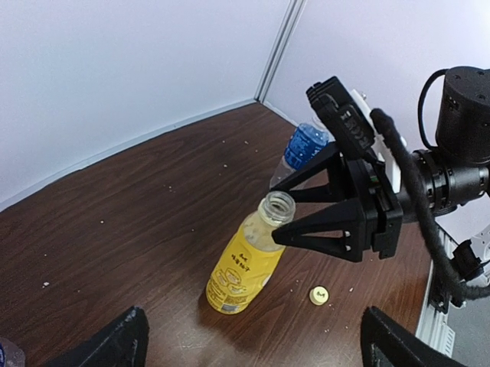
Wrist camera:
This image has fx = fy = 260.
are my fingertips left of the yellow cap near (318, 294)?
1. No
2. Yes
2. Yes
camera frame: the location of the yellow cap near (318, 294) relative to the yellow bottle near (249, 260), as left/right, up/down, forward/back distances?
1. left: 11.4cm, then down: 10.5cm, then forward: 15.1cm
2. right: 11.4cm, then down: 10.5cm, then forward: 15.1cm
3. right: 11.4cm, then up: 10.5cm, then forward: 15.1cm
4. left: 11.4cm, then up: 10.5cm, then forward: 15.1cm
2. right: 11.4cm, then down: 10.5cm, then forward: 15.1cm
Does pushing the gripper 20cm ahead make its fingertips undershoot the blue-capped bottle near (308, 139)?
1. Yes
2. No
1. Yes
